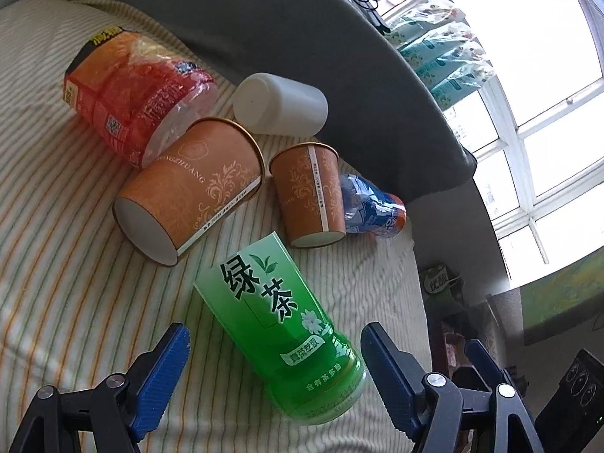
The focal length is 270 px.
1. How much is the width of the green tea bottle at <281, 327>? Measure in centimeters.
5.2cm
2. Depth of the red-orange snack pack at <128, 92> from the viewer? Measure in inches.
4.6in
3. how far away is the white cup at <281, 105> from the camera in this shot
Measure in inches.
9.3in
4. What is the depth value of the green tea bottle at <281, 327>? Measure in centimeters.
13.6cm
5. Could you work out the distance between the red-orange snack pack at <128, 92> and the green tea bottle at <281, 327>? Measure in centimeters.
15.9cm
